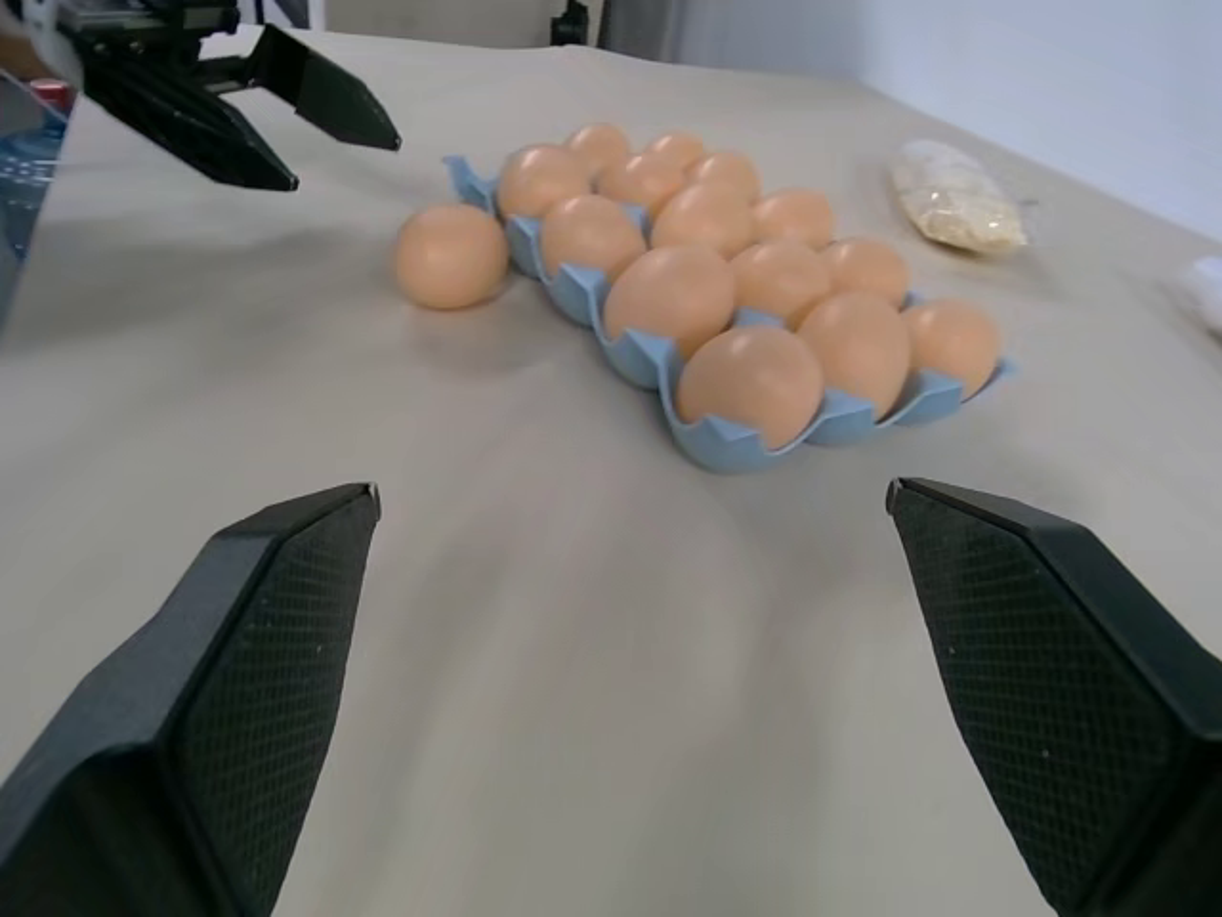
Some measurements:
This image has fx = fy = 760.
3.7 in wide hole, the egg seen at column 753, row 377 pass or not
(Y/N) Y
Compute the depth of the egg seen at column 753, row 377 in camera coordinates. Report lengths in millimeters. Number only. 222
